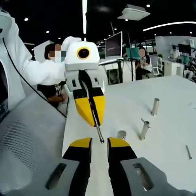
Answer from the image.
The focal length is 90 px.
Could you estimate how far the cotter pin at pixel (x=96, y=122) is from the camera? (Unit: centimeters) roughly 12.5 cm
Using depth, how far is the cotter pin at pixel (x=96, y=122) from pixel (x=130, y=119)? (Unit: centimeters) roughly 19.6 cm
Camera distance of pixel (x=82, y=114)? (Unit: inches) roughly 5.0 in
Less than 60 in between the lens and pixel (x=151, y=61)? no
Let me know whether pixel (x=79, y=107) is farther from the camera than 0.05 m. yes
